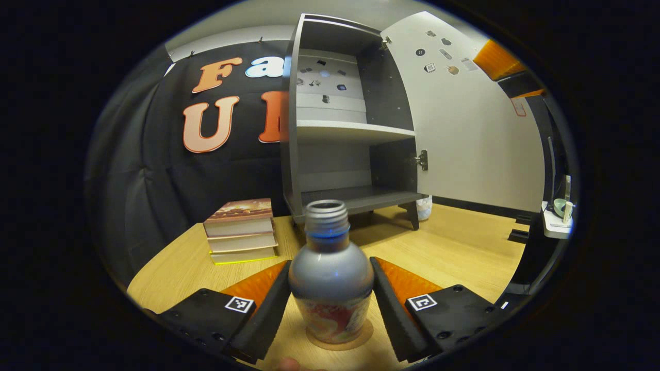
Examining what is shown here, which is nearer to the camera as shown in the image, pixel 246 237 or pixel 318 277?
pixel 318 277

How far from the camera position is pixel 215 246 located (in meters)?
0.315

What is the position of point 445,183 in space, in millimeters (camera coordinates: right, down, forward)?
(296, -15, 342)

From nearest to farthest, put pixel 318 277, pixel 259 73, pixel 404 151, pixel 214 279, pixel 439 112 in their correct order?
pixel 318 277 < pixel 214 279 < pixel 439 112 < pixel 404 151 < pixel 259 73

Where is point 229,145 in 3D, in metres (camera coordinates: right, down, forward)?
(-0.454, -0.222, 0.635)

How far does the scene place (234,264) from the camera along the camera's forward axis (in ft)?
1.059

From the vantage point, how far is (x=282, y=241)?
47.4cm

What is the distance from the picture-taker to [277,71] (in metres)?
0.667

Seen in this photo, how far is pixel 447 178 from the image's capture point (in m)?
0.333

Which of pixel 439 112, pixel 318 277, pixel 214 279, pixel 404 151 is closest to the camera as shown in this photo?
pixel 318 277

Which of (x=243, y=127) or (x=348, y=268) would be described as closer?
(x=348, y=268)

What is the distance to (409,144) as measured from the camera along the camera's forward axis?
442 mm

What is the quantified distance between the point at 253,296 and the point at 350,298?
2.60 inches

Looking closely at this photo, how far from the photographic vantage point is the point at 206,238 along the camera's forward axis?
0.444 metres

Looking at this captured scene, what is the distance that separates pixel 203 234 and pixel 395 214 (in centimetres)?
78.3

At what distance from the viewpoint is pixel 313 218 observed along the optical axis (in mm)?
98

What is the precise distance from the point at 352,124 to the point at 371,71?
0.491 meters

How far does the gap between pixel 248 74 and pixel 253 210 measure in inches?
32.73

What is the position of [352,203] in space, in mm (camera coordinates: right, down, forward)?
(58, 43, 393)

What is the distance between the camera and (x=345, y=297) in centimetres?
8.9

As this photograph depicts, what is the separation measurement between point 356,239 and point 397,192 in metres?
0.200

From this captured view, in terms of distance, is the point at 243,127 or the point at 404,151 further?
the point at 243,127

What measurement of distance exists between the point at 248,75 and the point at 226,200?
2.518 ft
